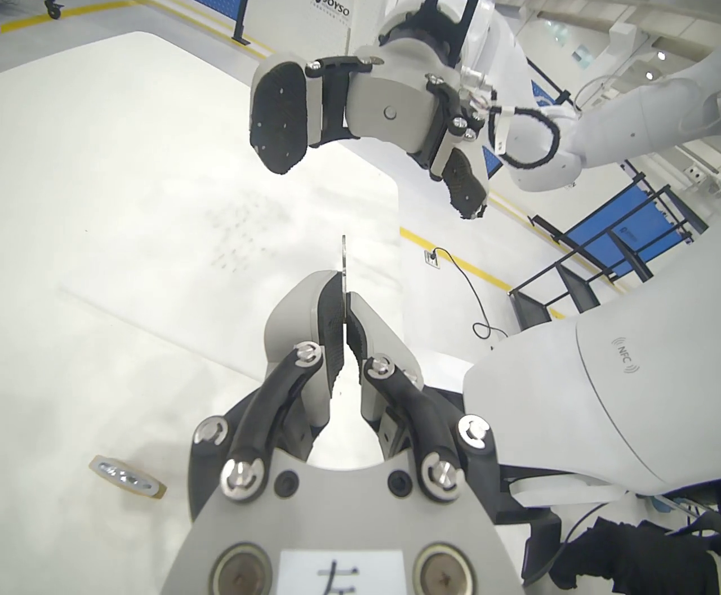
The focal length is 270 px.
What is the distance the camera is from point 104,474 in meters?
0.124

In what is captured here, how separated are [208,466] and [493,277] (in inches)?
105.98

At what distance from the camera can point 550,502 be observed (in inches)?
13.01

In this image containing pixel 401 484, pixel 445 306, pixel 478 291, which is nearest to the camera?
pixel 401 484

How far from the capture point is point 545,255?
145.48 inches

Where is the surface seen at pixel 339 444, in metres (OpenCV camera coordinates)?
(-0.010, 0.138, 0.254)

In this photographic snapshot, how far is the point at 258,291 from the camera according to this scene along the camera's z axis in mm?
291

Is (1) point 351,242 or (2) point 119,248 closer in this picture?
(2) point 119,248

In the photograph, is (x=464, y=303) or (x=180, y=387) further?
(x=464, y=303)

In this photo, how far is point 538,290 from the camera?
2.774 meters

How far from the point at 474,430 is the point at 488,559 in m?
0.028

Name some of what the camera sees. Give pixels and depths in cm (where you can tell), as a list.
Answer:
- padlock [126, 477]: 12.4 cm
- thin metal key [343, 266]

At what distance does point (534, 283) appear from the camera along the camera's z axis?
2.817 m

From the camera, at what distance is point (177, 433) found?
195 millimetres

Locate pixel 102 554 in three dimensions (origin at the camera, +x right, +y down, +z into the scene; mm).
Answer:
(-150, 155, 142)

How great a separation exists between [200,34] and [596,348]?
338.7 centimetres

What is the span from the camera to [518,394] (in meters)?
0.352

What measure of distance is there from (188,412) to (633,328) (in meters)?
0.429
